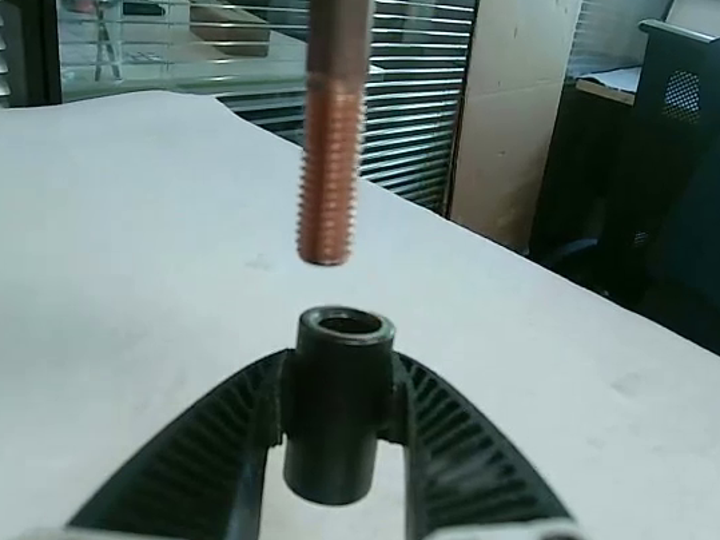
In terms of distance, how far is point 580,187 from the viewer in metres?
1.94

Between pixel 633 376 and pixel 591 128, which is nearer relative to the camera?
pixel 633 376

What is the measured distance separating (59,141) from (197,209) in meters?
0.18

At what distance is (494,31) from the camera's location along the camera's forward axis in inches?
55.34

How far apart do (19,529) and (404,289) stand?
27.8 centimetres

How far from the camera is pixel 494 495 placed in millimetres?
88

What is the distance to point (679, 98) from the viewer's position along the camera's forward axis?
566 mm

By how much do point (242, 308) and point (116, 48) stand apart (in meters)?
0.64

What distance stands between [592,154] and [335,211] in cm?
195.7

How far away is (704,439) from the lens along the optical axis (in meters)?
0.35

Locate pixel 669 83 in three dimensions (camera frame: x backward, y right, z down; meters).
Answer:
(-0.582, 0.297, -0.179)

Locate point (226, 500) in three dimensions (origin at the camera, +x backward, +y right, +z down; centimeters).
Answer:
(-8.6, -1.9, 3.3)

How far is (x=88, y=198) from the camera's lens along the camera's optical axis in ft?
1.55

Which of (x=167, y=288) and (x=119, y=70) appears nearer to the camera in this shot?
(x=167, y=288)

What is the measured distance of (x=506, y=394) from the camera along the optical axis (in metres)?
0.35

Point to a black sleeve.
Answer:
(339,394)

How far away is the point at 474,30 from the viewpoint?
4.463 feet

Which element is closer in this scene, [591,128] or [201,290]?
[201,290]
